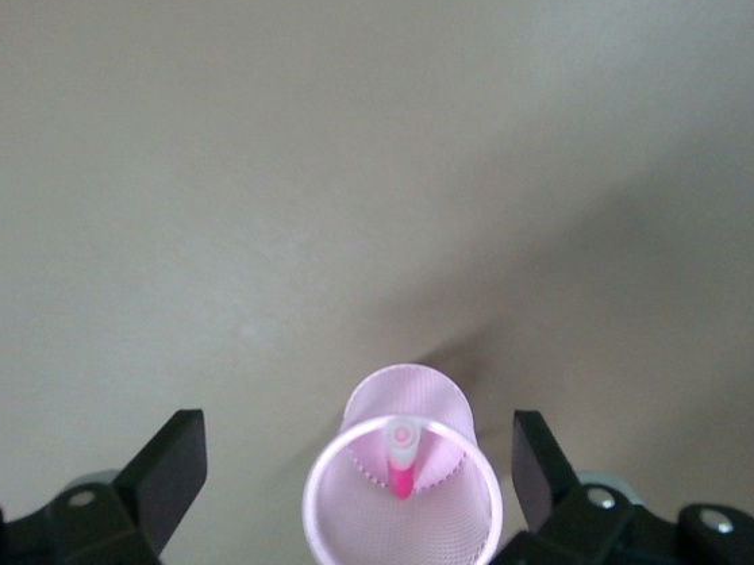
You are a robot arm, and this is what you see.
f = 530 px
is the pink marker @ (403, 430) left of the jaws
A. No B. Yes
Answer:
A
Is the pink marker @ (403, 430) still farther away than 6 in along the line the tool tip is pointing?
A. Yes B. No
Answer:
B
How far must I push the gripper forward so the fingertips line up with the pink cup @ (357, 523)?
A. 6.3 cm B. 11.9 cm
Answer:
B
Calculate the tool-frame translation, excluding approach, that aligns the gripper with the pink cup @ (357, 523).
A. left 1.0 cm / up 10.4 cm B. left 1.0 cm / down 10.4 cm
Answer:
B
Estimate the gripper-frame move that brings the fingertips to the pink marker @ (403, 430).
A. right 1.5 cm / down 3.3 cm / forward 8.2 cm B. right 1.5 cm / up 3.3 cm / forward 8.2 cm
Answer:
A
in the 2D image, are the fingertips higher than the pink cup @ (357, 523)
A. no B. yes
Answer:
B
